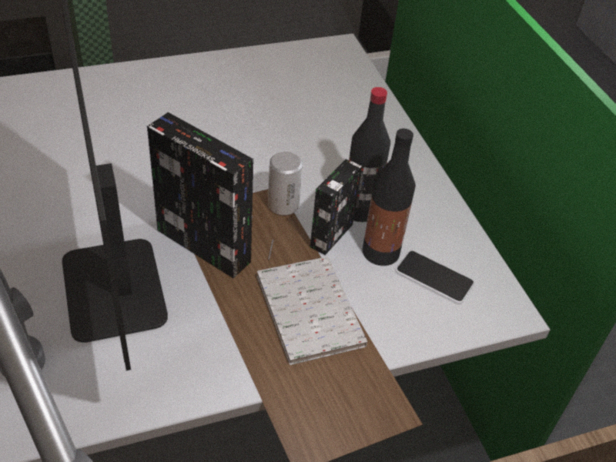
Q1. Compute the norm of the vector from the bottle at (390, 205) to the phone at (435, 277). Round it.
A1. I'd say 0.2 meters.

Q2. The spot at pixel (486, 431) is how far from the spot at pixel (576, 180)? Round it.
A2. The distance is about 0.9 meters.

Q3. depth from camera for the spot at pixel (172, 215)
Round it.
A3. It's 1.5 meters away.

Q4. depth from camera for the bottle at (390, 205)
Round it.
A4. It's about 1.4 meters away.

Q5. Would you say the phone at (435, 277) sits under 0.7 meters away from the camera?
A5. no

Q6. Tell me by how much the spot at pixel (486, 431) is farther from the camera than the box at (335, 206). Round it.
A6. It's 0.6 meters farther away.

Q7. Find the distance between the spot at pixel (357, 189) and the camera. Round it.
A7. It's about 1.5 meters away.

